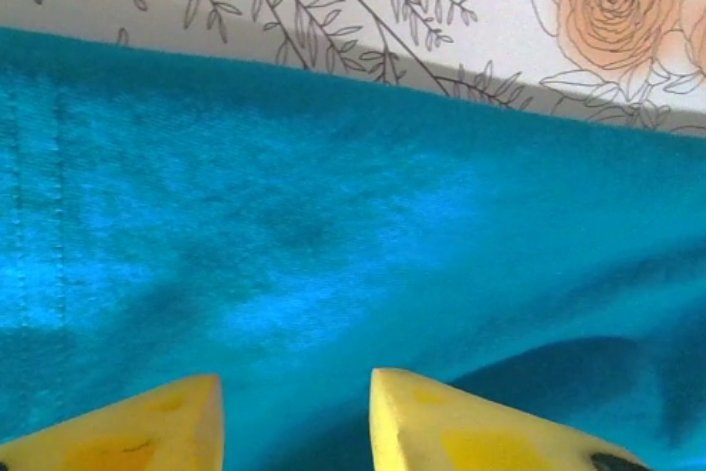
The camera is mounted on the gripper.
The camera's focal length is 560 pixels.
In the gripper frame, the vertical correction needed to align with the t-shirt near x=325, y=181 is 2.5 centimeters up.
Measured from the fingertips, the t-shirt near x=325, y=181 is 4.2 centimeters away.
